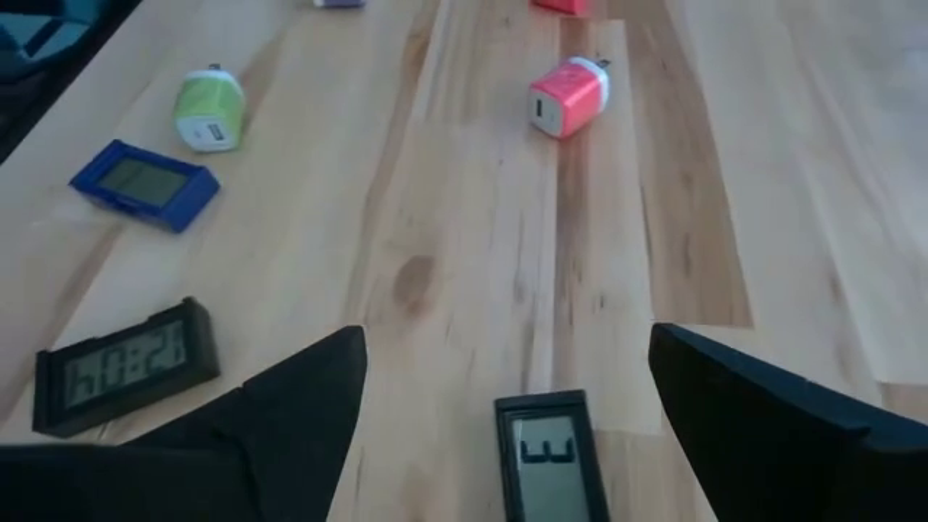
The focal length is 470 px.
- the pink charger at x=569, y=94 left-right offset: Right: 1.5 in
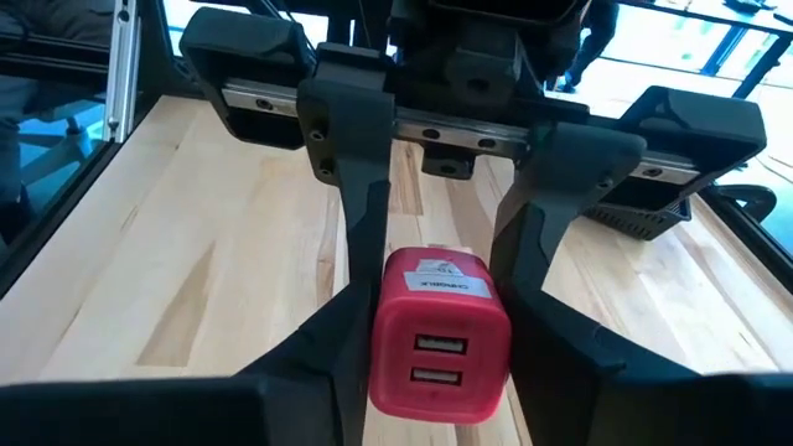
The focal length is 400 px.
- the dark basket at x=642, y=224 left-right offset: Right: 9.9 in
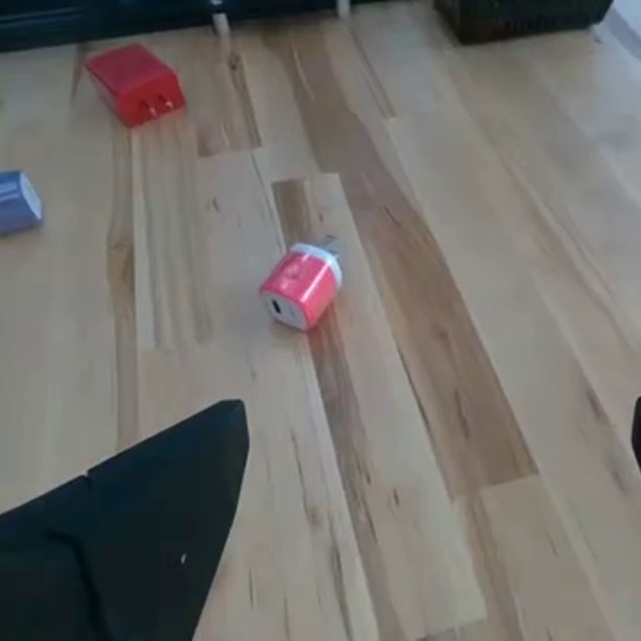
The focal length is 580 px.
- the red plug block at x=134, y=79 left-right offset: Left: 7.7 in
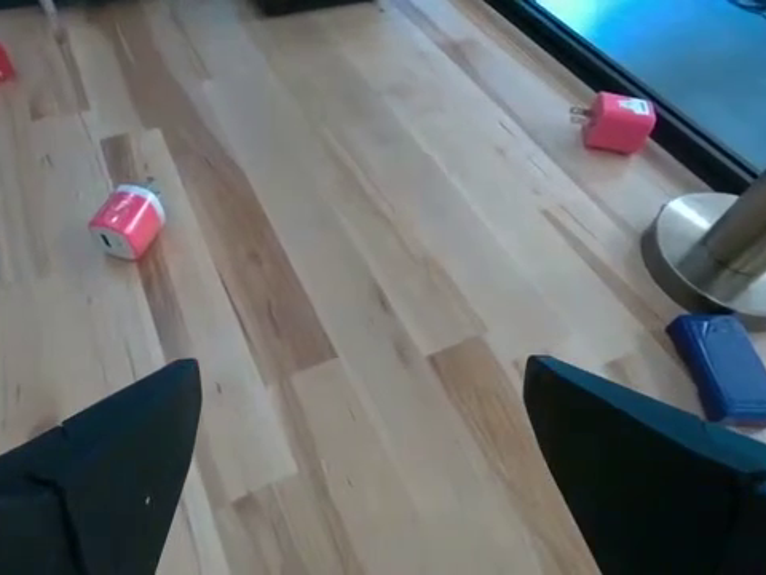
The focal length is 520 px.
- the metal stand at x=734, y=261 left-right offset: Right: 9.2 in
